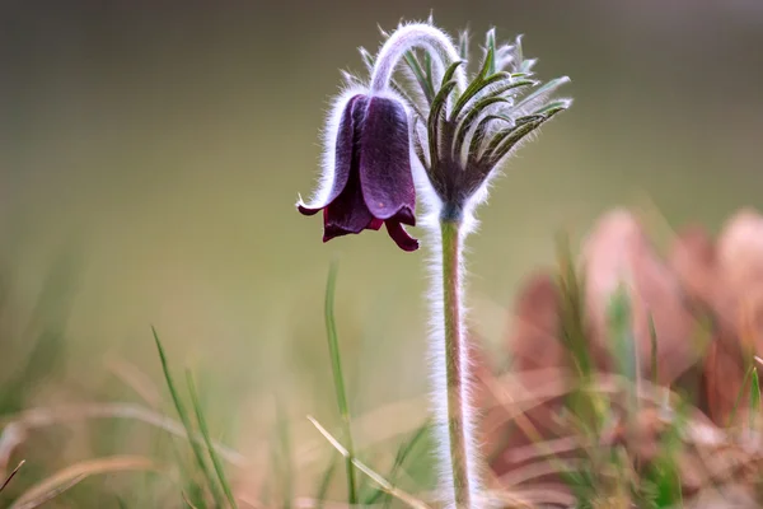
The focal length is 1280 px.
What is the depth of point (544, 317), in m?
0.382
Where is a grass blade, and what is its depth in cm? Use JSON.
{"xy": [338, 378], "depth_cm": 30.3}
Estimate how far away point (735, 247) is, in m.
0.367
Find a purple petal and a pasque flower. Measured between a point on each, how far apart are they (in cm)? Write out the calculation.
Purple petal: pixel (387, 160), depth: about 28.5 cm
Pasque flower: pixel (369, 172), depth: about 28.5 cm
Offset across the image: about 0.5 cm
Depth offset = 28.5 - 28.5 = 0.0 cm
Total distance = sqrt(offset across the image^2 + depth offset^2) = sqrt(0.5^2 + 0.0^2) = 0.5 cm
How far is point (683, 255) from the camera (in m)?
0.387
